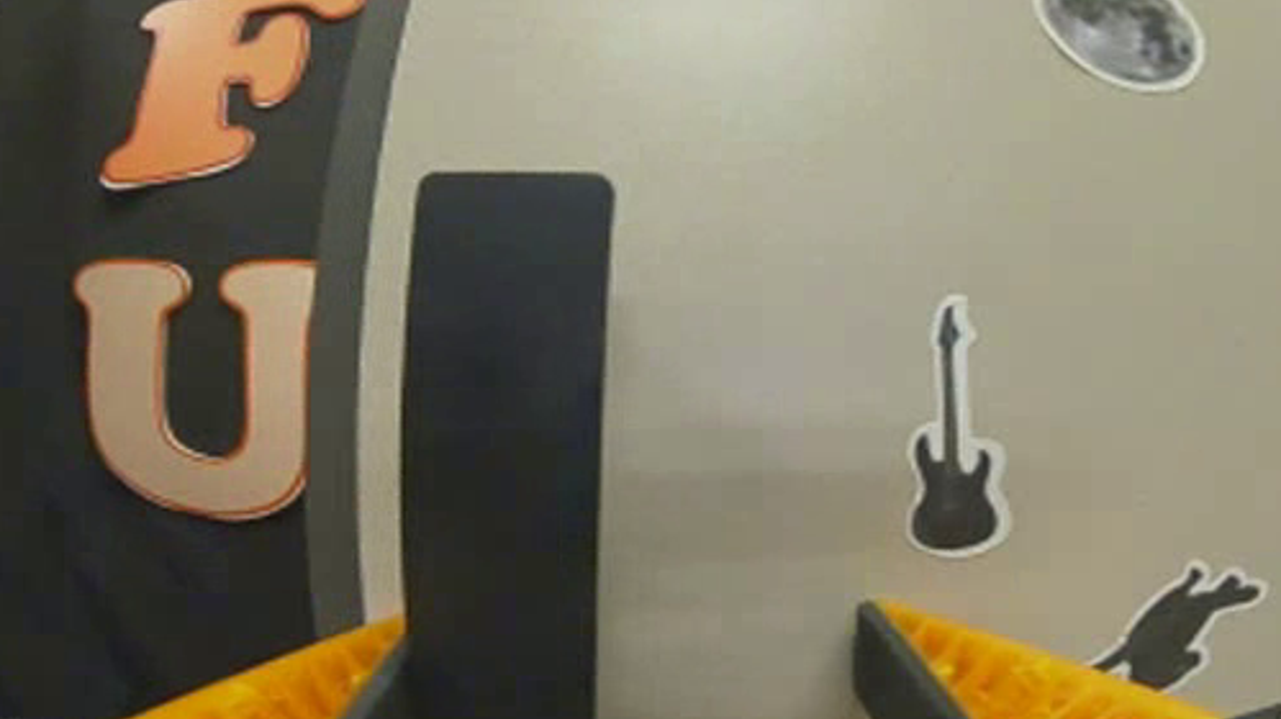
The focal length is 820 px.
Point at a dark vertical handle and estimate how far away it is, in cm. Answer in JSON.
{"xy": [509, 486], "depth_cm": 11.8}
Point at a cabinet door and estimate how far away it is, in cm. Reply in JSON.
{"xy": [948, 389], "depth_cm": 15.7}
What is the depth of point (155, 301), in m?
0.58
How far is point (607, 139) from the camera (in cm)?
16.6
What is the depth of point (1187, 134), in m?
0.17
